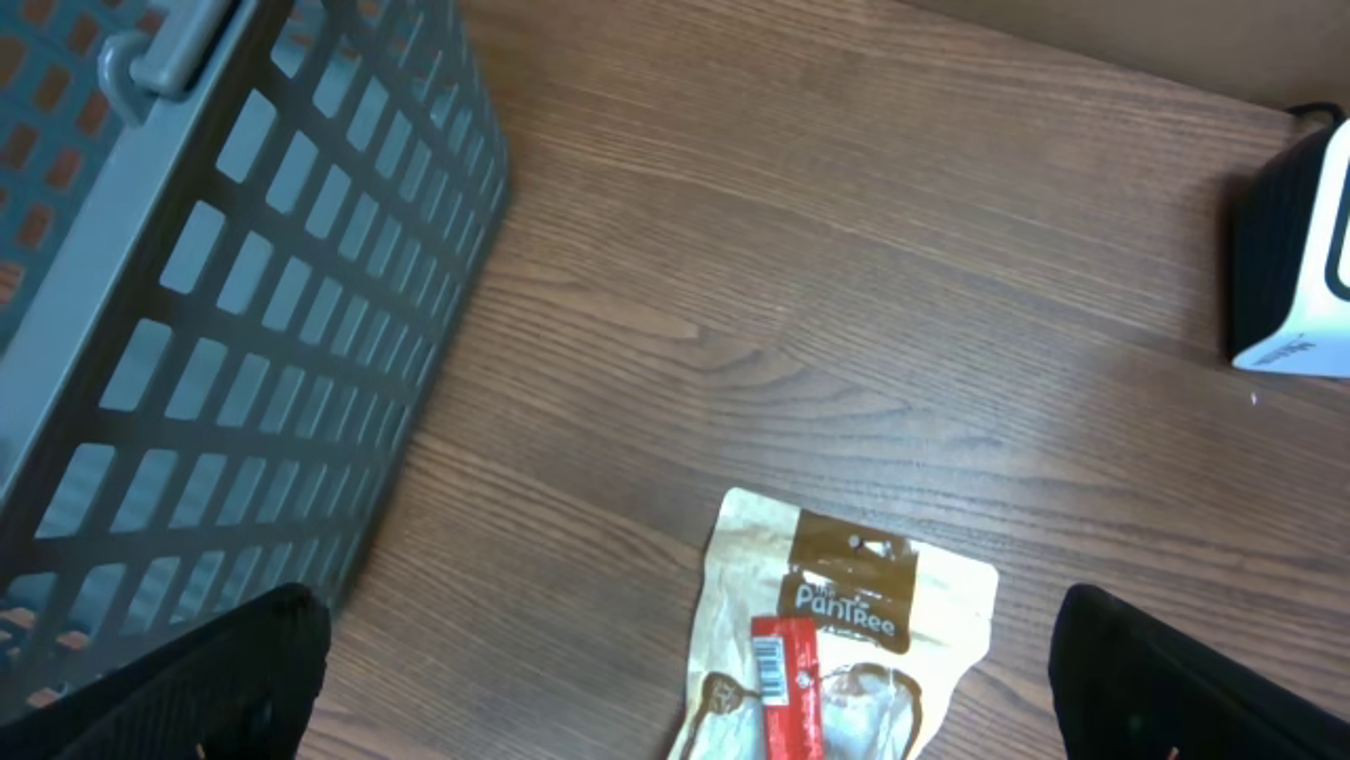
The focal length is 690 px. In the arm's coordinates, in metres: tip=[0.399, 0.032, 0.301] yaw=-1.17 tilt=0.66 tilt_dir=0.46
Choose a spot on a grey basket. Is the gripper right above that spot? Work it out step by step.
Grey basket: at (222, 355)
Going straight down, the gripper lands at: (703, 550)
Offset right in the picture ≈ -0.149 m
Offset up in the picture ≈ 0.065 m
Picture right, in the arm's axes = (cos(yaw), sin(yaw)) = (cos(-1.17), sin(-1.17)) = (0.390, -0.921)
Picture up, in the arm's axes = (-sin(yaw), cos(yaw)) = (0.921, 0.390)
Move = offset right × picture right + offset up × picture up = -0.149 × (0.390, -0.921) + 0.065 × (0.921, 0.390) = (0.002, 0.163) m
Goal = tip + move = (0.399, 0.032) + (0.002, 0.163) = (0.401, 0.195) m
Length of the move = √(0.002² + 0.163²) = 0.163 m
Lined up (within 0.02 m)? 0.163 ≥ 0.02, so no
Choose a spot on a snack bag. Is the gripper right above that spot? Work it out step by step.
Snack bag: at (846, 611)
Going straight down, the gripper lands at: (703, 550)
Offset right in the picture ≈ 0.076 m
Offset up in the picture ≈ -0.030 m
Picture right, in the arm's axes = (cos(yaw), sin(yaw)) = (cos(-1.17), sin(-1.17)) = (0.390, -0.921)
Picture up, in the arm's axes = (-sin(yaw), cos(yaw)) = (0.921, 0.390)
Move = offset right × picture right + offset up × picture up = 0.076 × (0.390, -0.921) + (-0.030) × (0.921, 0.390) = (0.002, -0.082) m
Goal = tip + move = (0.399, 0.032) + (0.002, -0.082) = (0.401, -0.050) m
Length of the move = √(0.002² + (-0.082)²) = 0.082 m
Lined up (within 0.02 m)? 0.082 ≥ 0.02, so no
